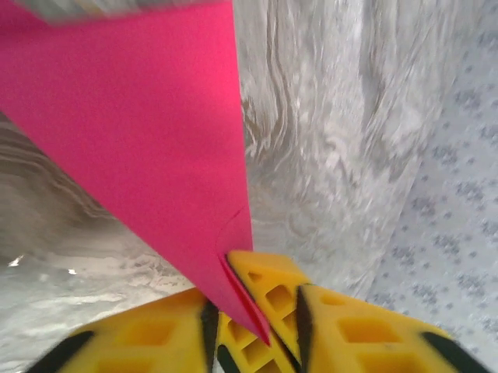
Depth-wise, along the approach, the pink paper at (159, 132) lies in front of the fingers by 3.0 cm.
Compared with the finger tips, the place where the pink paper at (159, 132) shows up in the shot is higher.
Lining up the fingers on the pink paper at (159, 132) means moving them 3.3 cm to the left and 4.4 cm up.
